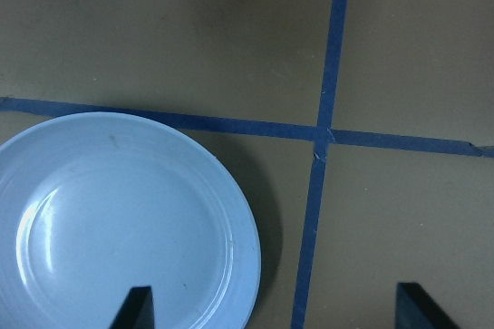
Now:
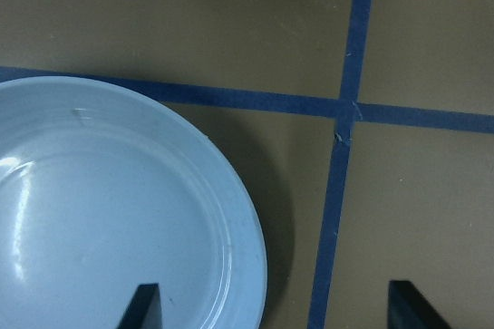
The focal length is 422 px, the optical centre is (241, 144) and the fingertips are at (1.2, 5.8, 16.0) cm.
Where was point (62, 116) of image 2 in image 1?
[101, 141]
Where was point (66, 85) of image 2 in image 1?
[106, 118]
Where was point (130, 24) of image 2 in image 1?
[155, 69]
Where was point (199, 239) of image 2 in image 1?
[207, 236]
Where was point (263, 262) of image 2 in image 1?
[258, 253]
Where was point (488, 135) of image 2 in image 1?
[433, 154]
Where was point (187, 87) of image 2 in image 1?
[199, 117]
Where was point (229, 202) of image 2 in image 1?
[231, 206]
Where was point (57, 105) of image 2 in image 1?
[99, 133]
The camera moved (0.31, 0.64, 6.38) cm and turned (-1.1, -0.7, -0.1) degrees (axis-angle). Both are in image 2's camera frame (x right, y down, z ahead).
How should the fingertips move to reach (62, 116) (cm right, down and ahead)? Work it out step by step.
Same point in image 1: (101, 141)
Lens distortion: small
With the camera's turn undone = (101, 141) rotated by (1.1, 0.7, 0.1) degrees = (107, 133)
Disparity in x = 107 - 62 = 45 px
Pixels from centre = 107 - 241 = -134 px
Depth = (focal length × move right - pixels from centre × move ahead) / disparity = (422 × 0.31 - (-134) × 6.38) / 45 = (130.82 - (-854.92)) / 45 = 985.74 / 45 = 21.9 cm
Right of the camera = (x - centre x) × depth / focal length = (62 - 241) × 21.9 / 422 = -9.3 cm
Down from the camera = (y - centre y) × depth / focal length = (116 - 144) × 21.9 / 422 = -1.5 cm
Offset = (right, down, depth) - fingertips = (-9.3, -1.5, 21.9) - (1.2, 5.8, 16.0) = (-10.5, -7.3, 5.9) cm
Between the fingers? no
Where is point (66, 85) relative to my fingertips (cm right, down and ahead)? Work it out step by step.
Same point in image 1: (106, 118)
Lens distortion: small
With the camera's turn undone = (106, 118) rotated by (1.1, 0.7, 0.1) degrees = (112, 110)
Disparity in x = 112 - 66 = 46 px
Pixels from centre = 112 - 241 = -129 px
Depth = (focal length × move right - pixels from centre × move ahead) / disparity = (422 × 0.31 - (-129) × 6.38) / 46 = (130.82 - (-823.02)) / 46 = 953.84 / 46 = 20.7 cm
Right of the camera = (x - centre x) × depth / focal length = (66 - 241) × 20.7 / 422 = -8.6 cm
Down from the camera = (y - centre y) × depth / focal length = (85 - 144) × 20.7 / 422 = -2.9 cm
Offset = (right, down, depth) - fingertips = (-8.6, -2.9, 20.7) - (1.2, 5.8, 16.0) = (-9.8, -8.7, 4.7) cm
Between the fingers? no
